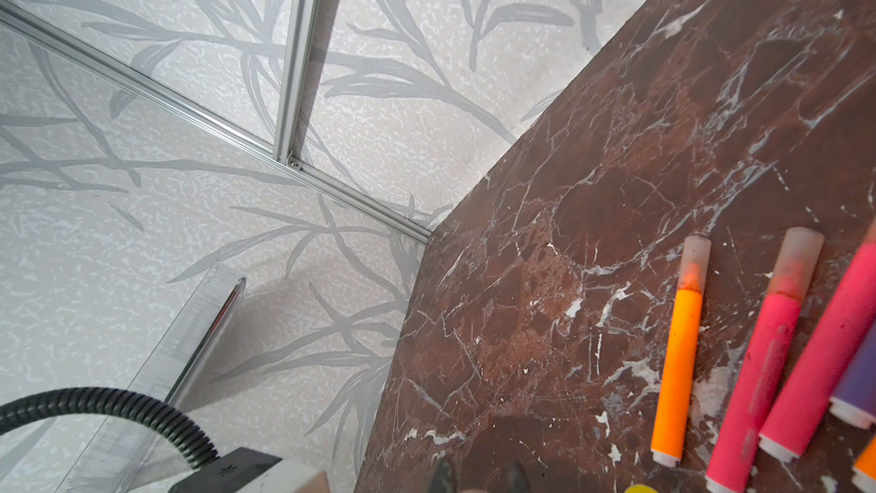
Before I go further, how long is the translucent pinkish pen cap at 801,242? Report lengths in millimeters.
I'd guess 35 mm.
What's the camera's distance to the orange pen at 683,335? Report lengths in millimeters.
215 mm, roughly.
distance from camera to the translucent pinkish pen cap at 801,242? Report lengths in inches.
It's about 7.1 in away.
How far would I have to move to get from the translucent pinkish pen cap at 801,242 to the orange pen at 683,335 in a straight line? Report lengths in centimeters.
I'd say 7.3 cm.
